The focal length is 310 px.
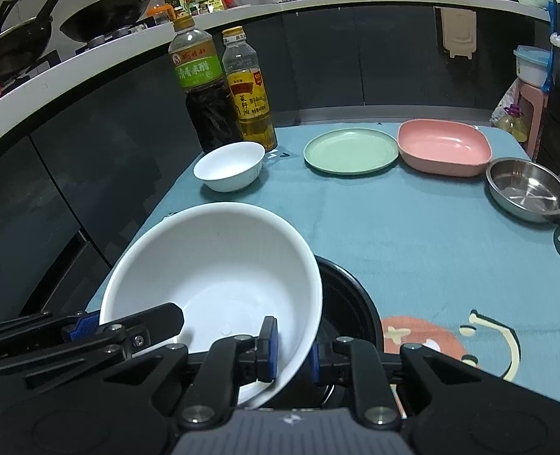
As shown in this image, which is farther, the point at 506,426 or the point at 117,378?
the point at 117,378

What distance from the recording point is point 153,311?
0.136 metres

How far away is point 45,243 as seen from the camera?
14.77 inches

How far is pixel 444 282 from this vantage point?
259mm

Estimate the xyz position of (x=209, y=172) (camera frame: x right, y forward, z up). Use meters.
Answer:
(-0.107, 0.459, 0.084)

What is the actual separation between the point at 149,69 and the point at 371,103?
1.432 m

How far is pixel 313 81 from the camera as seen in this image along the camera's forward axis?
167.9 cm

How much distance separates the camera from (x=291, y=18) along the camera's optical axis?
1441mm

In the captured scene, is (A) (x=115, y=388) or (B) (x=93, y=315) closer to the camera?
(A) (x=115, y=388)

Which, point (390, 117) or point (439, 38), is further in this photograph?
point (390, 117)

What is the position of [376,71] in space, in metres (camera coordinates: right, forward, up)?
(0.534, 1.544, 0.887)

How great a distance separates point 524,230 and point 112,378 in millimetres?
389

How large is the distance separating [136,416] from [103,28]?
1.049 meters

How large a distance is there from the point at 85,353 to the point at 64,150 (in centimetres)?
44.8

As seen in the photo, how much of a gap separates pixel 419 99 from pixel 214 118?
1.528 meters

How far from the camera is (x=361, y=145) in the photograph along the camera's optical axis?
1.542 feet

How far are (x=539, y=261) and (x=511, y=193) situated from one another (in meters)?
0.118

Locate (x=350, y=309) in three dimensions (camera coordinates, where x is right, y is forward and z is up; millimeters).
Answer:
(51, 219, -59)

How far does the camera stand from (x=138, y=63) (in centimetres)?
54.4

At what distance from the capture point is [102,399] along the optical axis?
0.053 m

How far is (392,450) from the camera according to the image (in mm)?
42

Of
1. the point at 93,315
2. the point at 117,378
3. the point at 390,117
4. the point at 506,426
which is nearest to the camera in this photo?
the point at 506,426

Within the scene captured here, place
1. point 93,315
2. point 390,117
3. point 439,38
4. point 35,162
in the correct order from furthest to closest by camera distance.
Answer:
1. point 390,117
2. point 439,38
3. point 35,162
4. point 93,315
